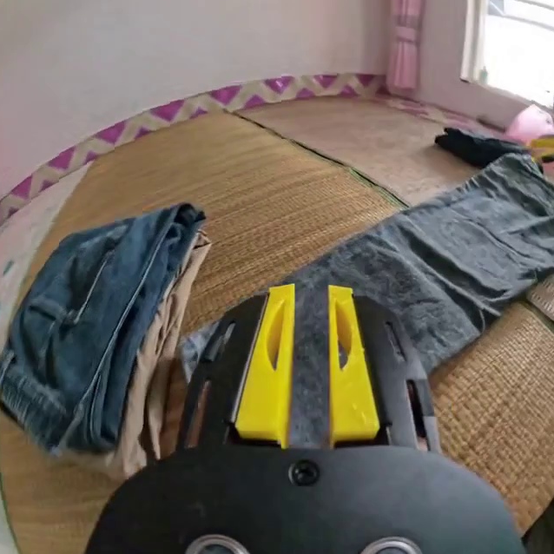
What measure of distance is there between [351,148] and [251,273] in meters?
0.85

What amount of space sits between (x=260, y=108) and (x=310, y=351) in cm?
246.4

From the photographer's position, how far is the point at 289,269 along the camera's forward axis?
0.52m

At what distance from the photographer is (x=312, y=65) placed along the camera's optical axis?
84.38 inches

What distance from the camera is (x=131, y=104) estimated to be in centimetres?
176.1

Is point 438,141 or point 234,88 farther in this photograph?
point 234,88

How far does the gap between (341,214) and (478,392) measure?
52.2 centimetres

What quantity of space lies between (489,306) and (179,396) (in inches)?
24.12

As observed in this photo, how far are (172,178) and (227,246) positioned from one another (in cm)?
64.7

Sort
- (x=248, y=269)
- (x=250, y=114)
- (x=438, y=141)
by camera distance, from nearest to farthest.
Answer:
(x=248, y=269) → (x=438, y=141) → (x=250, y=114)

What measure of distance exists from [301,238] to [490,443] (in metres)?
0.56

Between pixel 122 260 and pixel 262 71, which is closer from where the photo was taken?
pixel 122 260

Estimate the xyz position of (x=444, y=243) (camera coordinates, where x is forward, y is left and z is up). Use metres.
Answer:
(0.508, -0.408, 0.086)

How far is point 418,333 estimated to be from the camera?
0.36 meters

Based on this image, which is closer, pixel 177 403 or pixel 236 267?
pixel 177 403

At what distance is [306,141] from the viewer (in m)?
1.14

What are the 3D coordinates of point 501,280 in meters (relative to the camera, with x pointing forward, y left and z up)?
(0.412, -0.516, -0.003)

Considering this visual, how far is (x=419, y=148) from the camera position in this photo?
1.00m

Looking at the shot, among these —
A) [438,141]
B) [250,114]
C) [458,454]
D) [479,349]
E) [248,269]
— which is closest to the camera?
[458,454]

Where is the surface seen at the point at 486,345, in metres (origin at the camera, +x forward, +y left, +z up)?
(0.326, -0.376, -0.124)

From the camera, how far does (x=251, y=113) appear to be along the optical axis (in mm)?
1913

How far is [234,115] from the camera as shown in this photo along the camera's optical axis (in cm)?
190.0

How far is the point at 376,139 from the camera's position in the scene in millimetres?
1119
